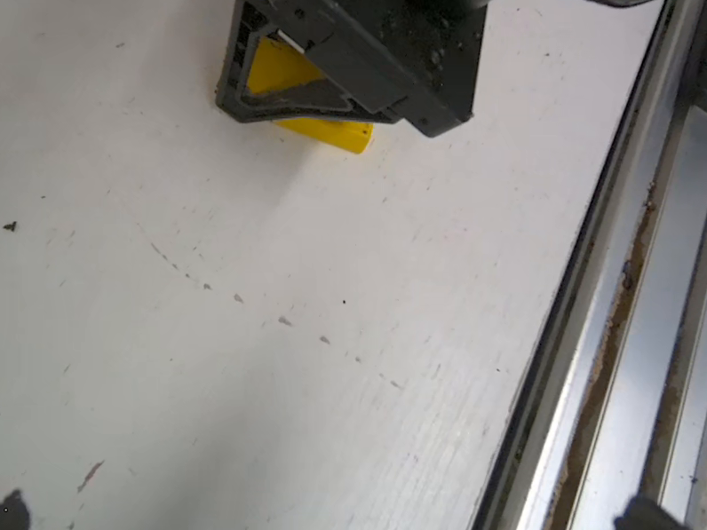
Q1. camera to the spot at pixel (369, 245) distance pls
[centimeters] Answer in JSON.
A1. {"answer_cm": 23.9}

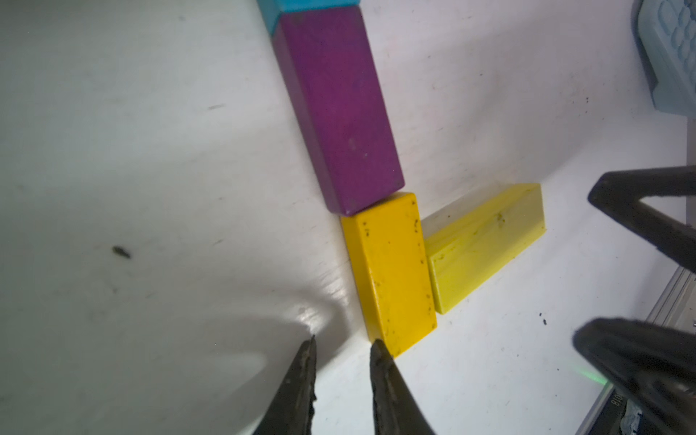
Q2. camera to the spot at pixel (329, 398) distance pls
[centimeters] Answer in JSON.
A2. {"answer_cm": 10.3}

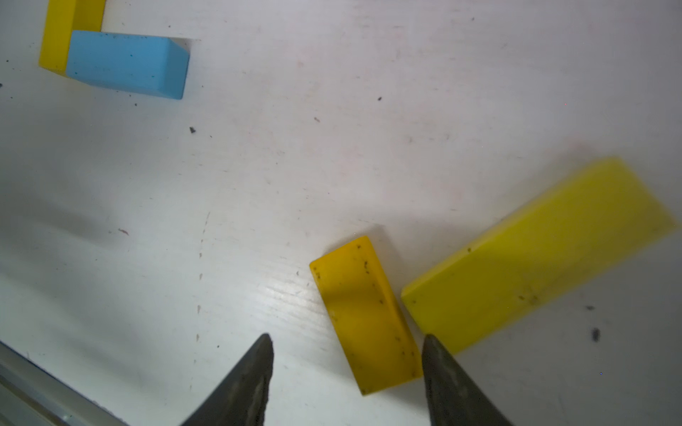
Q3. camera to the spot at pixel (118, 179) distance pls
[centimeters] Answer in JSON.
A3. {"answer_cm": 15.9}

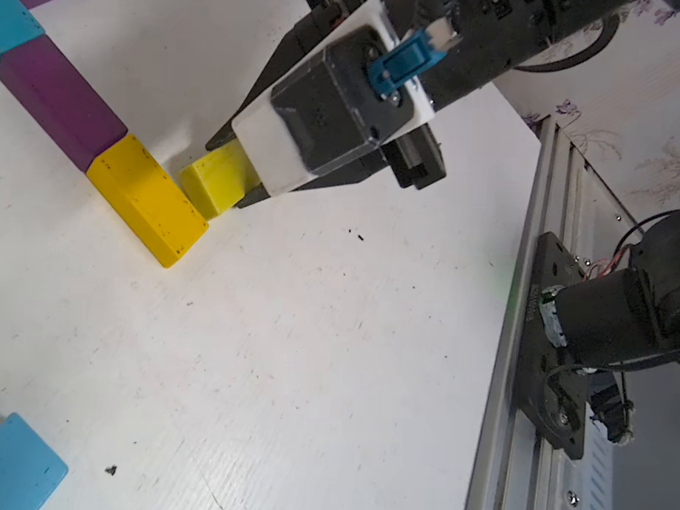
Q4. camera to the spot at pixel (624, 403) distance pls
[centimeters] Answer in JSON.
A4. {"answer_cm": 50.7}

